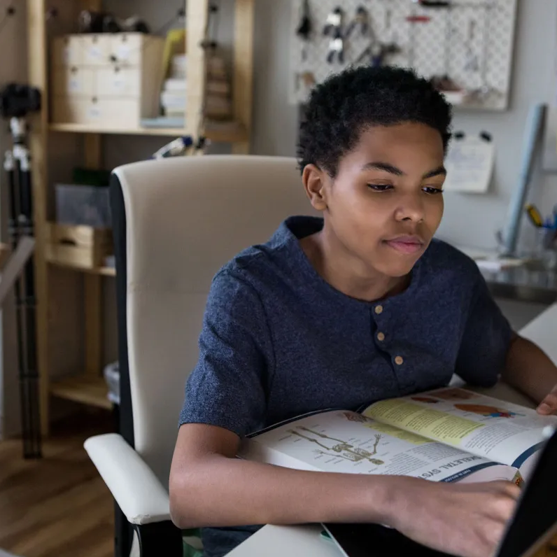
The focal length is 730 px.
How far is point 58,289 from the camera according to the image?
9.39 ft

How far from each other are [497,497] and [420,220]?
40 centimetres

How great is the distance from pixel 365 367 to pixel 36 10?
2.05 metres

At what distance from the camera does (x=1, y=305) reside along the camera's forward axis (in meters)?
2.56

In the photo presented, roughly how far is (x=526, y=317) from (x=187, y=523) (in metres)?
1.59

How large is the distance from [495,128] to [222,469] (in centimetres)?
163

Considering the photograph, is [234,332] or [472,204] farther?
[472,204]

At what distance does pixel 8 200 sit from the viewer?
2.59 metres

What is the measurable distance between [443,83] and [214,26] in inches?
33.9

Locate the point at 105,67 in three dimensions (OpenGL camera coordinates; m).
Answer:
(-0.59, 0.72, -2.50)

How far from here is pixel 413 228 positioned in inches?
37.2

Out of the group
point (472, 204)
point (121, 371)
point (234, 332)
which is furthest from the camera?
point (472, 204)

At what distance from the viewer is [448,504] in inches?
26.1

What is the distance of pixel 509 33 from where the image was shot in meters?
2.04

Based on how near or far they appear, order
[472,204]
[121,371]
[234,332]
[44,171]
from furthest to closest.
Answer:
[44,171] > [472,204] > [121,371] > [234,332]

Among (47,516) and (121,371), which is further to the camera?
(47,516)

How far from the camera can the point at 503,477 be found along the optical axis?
29.7 inches

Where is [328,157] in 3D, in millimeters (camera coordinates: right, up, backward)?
(69, 165, -1007)

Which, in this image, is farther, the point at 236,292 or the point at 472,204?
the point at 472,204

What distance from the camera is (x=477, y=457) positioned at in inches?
31.4

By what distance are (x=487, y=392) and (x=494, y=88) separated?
117 centimetres

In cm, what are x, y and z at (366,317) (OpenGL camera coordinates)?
(12, -5, -104)

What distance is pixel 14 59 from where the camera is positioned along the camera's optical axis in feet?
8.48
